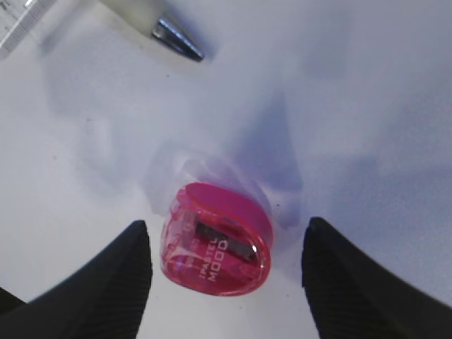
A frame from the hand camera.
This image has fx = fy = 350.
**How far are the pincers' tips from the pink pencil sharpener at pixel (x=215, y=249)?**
I'd put it at 8 millimeters.

